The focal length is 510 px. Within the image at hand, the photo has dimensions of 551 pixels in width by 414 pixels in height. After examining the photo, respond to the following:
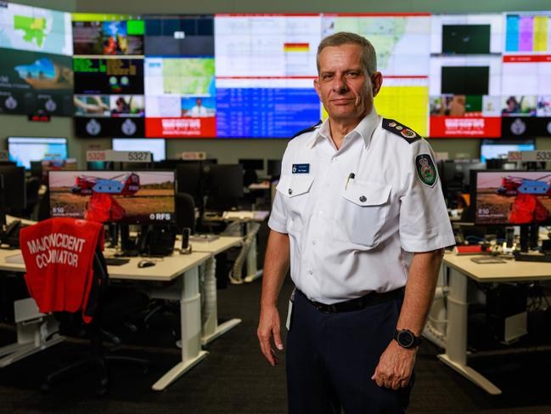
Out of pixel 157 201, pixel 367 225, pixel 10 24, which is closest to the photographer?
pixel 367 225

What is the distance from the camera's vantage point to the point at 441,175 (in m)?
5.57

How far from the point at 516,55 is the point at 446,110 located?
1387 millimetres

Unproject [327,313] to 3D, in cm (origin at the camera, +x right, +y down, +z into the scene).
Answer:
(14, 29, 143)

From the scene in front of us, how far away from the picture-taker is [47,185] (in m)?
3.28

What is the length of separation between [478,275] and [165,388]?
177 centimetres

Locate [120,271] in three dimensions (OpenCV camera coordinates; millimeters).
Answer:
(-828, 346, 2758)

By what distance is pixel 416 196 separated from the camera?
4.26ft

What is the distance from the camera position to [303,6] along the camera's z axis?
8633 millimetres

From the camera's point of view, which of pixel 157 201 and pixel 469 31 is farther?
pixel 469 31

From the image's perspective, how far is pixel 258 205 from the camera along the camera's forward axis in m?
7.29

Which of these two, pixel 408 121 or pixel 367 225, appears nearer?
pixel 367 225

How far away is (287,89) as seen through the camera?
8.51 metres

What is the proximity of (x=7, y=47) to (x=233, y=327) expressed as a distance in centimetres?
671

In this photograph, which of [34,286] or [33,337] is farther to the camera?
[33,337]

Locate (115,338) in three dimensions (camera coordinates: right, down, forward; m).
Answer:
(-0.94, 0.77, 3.01)

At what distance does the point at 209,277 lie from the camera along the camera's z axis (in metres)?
3.44

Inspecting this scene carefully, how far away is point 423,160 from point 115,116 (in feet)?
26.5

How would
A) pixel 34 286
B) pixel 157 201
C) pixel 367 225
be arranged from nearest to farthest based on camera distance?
pixel 367 225 < pixel 34 286 < pixel 157 201

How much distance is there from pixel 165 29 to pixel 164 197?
618cm

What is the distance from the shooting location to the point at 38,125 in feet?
28.2

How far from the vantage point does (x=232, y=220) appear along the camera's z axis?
16.2 feet

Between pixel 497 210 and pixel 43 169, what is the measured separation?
22.4ft
